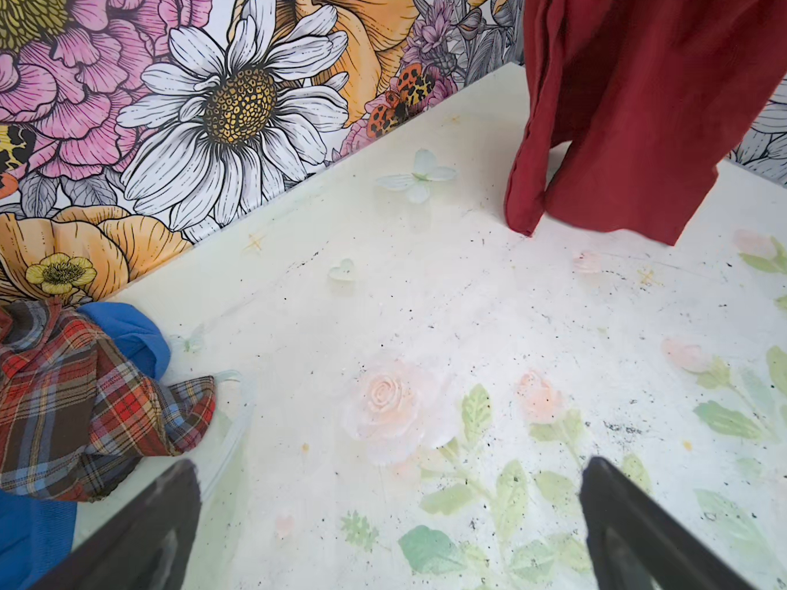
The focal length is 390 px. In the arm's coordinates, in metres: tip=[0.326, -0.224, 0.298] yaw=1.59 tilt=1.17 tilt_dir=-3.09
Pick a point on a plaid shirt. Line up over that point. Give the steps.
Plaid shirt: pixel (10, 393)
Where the gripper would land: (421, 574)
Gap right in the image ≈ -0.370 m
Gap up in the image ≈ 0.128 m
Image right, in the arm's axes = (cos(yaw), sin(yaw)) = (cos(1.59), sin(1.59)) = (-0.019, 1.000)
Image up, in the arm's axes = (-sin(yaw), cos(yaw)) = (-1.000, -0.019)
Move = gap right × image right + gap up × image up = -0.370 × (-0.019, 1.000) + 0.128 × (-1.000, -0.019) = (-0.121, -0.372) m
Target = tip + move = (0.326, -0.224) + (-0.121, -0.372) = (0.205, -0.596) m
Distance to move = √((-0.121)² + (-0.372)²) = 0.391 m
Lined up before the move (within 0.02 m)? 0.391 ≥ 0.02, so no
